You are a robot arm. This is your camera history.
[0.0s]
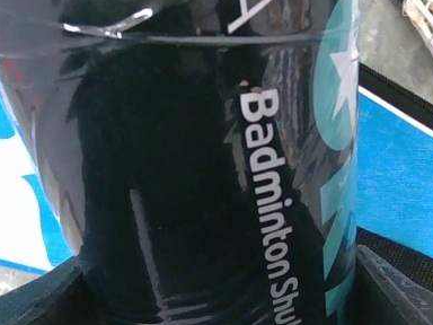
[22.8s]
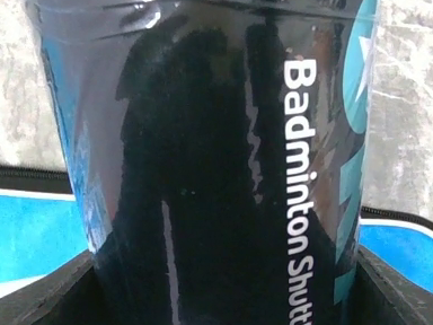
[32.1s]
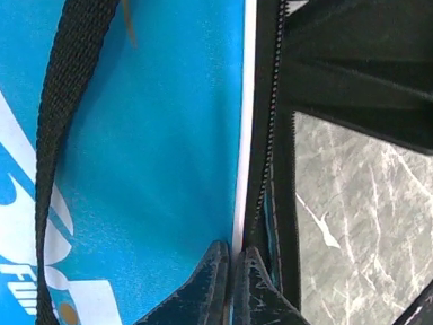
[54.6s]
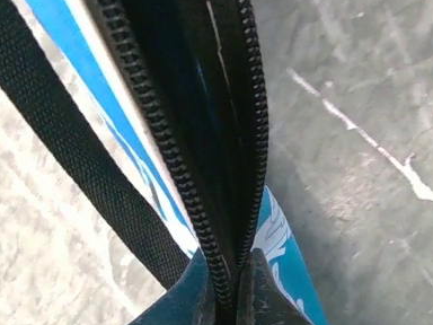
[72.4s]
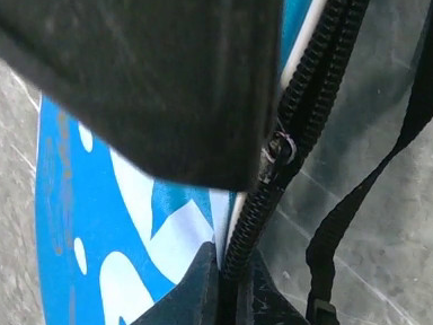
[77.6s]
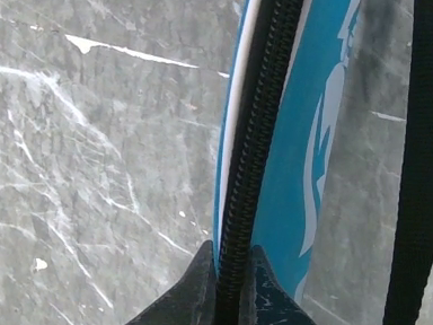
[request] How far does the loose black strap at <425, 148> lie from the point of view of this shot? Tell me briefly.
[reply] It's about 284 mm away.
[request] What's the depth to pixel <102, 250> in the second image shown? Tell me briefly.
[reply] Around 102 mm.
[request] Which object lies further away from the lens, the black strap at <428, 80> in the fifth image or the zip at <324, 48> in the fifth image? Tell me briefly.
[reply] The black strap is further away.
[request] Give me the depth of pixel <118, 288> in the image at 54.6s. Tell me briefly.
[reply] About 299 mm from the camera.
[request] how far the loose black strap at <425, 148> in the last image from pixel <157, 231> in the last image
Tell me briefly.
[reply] About 193 mm, straight-line.
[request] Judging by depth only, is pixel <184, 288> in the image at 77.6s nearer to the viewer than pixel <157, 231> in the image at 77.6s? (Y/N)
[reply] Y
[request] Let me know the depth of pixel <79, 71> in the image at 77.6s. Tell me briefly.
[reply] About 358 mm.
